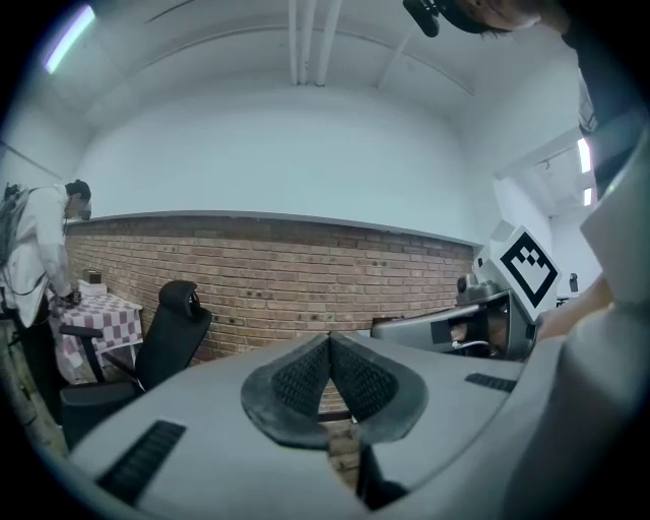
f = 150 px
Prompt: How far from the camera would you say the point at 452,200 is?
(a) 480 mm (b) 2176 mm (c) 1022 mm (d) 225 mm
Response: (c)

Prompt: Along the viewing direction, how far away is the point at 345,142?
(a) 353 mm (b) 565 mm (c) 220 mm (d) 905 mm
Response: (d)

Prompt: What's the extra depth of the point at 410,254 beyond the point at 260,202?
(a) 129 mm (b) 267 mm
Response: (b)

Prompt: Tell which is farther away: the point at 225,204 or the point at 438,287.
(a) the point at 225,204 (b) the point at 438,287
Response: (b)

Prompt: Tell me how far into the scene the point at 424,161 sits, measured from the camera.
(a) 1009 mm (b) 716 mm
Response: (a)

